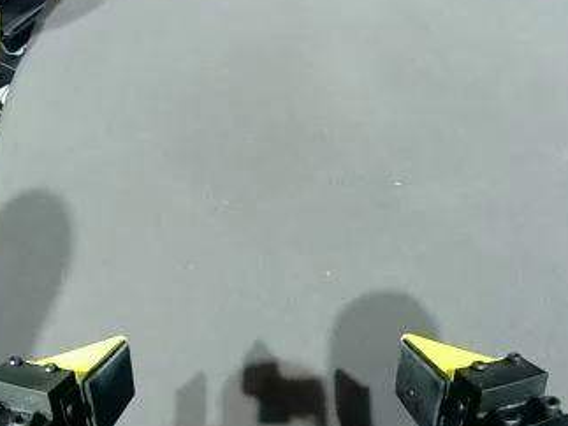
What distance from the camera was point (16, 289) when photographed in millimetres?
267

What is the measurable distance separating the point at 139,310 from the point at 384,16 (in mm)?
372

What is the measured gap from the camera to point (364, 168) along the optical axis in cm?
28.5

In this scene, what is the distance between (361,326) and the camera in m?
0.238

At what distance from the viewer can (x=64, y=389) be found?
0.219ft

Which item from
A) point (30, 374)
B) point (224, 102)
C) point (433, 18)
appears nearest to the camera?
point (30, 374)

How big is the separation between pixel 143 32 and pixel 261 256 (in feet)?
1.014

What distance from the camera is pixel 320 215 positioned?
10.74 inches

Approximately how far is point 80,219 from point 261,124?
0.178 m

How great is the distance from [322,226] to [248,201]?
0.059 metres

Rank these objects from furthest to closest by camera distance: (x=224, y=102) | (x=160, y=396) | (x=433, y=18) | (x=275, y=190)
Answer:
1. (x=433, y=18)
2. (x=224, y=102)
3. (x=275, y=190)
4. (x=160, y=396)

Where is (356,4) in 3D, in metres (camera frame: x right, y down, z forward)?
(0.084, -0.233, 0.368)

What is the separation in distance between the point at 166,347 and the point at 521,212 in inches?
11.46

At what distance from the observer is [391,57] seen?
33.1 centimetres

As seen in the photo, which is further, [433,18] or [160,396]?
[433,18]

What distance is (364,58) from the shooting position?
0.332m

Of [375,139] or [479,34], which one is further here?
[479,34]

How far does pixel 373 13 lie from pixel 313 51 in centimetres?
9.5

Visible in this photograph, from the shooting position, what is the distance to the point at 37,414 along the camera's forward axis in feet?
0.191

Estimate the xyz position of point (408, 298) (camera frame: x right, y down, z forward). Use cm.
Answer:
(8.6, 5.8, 24.2)

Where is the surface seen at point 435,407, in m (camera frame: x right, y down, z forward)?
(0.039, 0.050, 0.081)

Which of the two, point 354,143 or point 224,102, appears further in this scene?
point 224,102

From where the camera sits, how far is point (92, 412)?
0.077 meters
